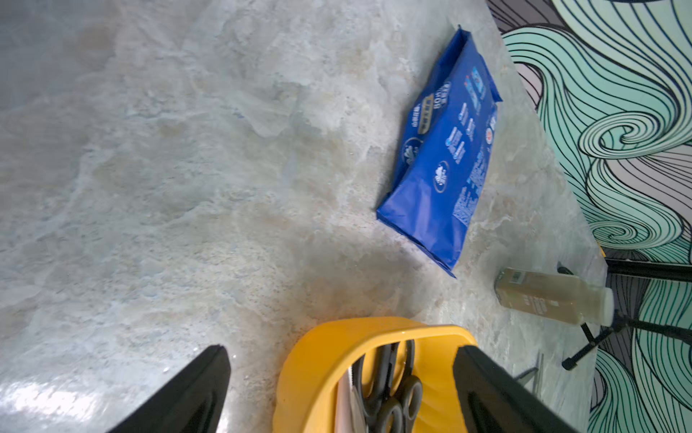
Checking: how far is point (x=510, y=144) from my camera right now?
36.7 cm
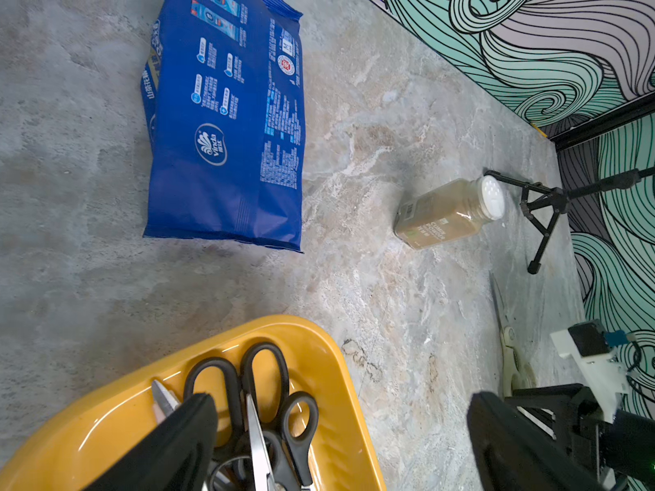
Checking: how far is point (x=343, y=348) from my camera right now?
25.8 cm
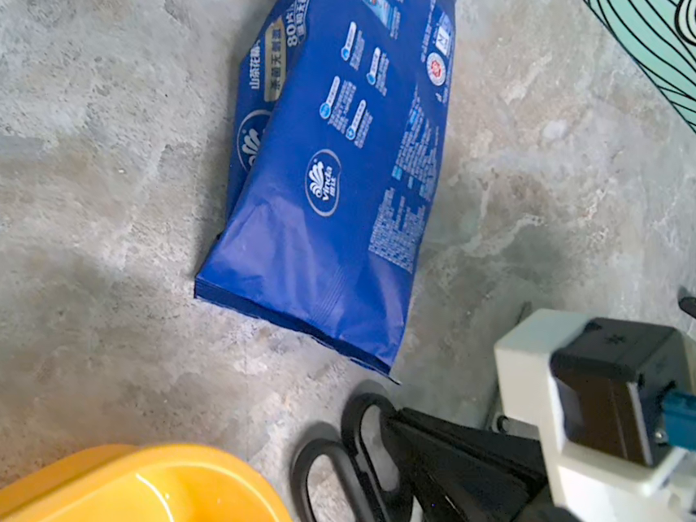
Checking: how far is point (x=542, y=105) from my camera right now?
42.9 cm
